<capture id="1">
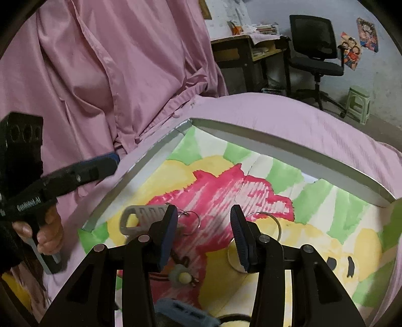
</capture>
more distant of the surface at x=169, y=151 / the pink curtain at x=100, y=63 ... pink curtain at x=100, y=63
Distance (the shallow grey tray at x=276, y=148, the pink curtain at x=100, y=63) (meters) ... 0.51
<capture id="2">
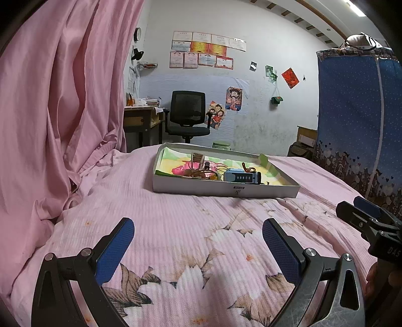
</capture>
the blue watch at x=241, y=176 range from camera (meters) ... 0.30
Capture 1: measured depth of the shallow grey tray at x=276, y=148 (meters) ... 0.18
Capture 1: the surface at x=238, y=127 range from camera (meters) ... 0.21
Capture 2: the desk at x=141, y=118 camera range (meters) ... 1.00
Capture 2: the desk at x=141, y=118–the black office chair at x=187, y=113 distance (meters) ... 1.04
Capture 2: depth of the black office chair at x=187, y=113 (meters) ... 1.92
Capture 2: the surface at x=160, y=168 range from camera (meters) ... 0.37
